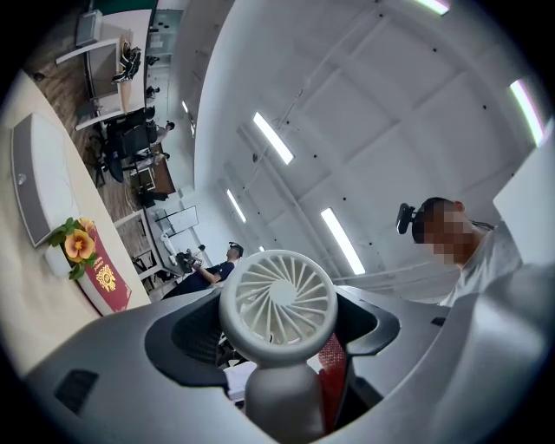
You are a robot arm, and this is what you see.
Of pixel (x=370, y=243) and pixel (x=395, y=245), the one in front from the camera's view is pixel (x=395, y=245).
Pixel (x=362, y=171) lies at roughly 2.1 metres from the camera.
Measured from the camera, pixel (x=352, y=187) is 2.3 metres away.
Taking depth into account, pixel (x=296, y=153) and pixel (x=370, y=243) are 2.6 metres apart.
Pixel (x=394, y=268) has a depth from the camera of 2.1 metres.
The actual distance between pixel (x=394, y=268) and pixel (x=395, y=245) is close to 0.5 metres.
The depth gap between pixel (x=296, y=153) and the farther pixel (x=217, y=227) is 2.0 metres.
